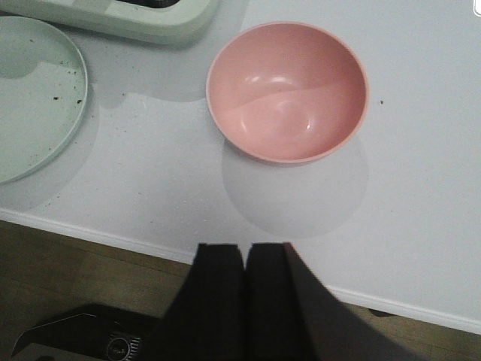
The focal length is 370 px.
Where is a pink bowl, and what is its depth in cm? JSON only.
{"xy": [288, 86], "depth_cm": 35.8}
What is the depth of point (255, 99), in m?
0.35
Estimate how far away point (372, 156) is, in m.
0.35
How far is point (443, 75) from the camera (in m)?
0.38
